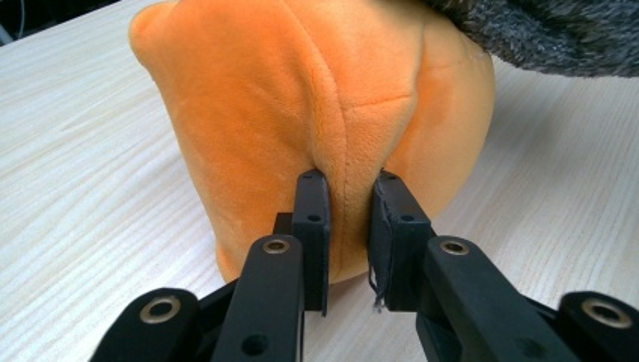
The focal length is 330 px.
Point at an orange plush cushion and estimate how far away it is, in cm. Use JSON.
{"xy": [339, 86], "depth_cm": 10.2}
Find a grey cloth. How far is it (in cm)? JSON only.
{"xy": [571, 38], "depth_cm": 12.1}
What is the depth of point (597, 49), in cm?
11.8
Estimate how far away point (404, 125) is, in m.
0.093
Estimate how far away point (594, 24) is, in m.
0.114
